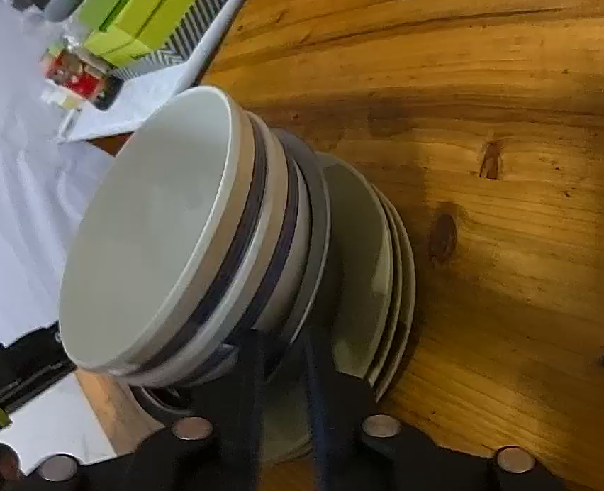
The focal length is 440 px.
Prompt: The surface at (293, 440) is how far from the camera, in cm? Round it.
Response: Around 15cm.

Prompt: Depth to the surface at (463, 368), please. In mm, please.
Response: Around 150mm.

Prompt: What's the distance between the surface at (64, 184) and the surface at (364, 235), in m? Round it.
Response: Around 1.12m.

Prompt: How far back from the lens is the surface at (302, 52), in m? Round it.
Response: Around 0.31m.

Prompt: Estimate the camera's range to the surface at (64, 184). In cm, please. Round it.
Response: Around 105cm.

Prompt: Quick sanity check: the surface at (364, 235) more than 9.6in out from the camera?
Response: No.

